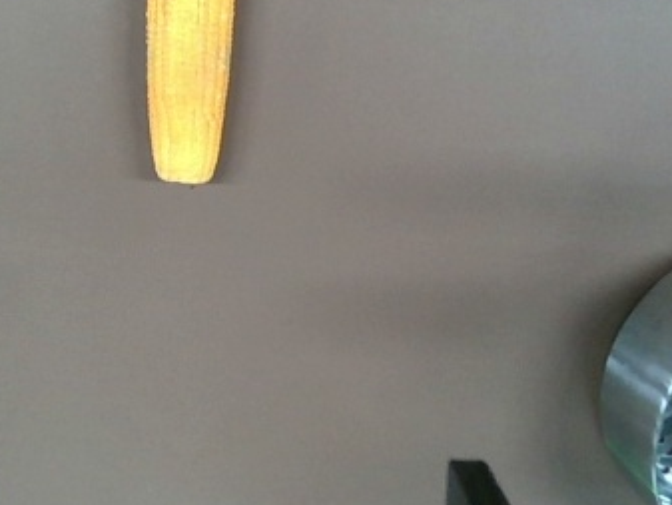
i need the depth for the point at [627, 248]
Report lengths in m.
Approx. 0.56m

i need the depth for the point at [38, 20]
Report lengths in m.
Approx. 0.46m

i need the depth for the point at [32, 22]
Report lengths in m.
Approx. 0.46m

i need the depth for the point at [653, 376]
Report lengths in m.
Approx. 0.53m

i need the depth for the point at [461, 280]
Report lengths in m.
Approx. 0.55m

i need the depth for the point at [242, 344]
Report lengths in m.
Approx. 0.54m

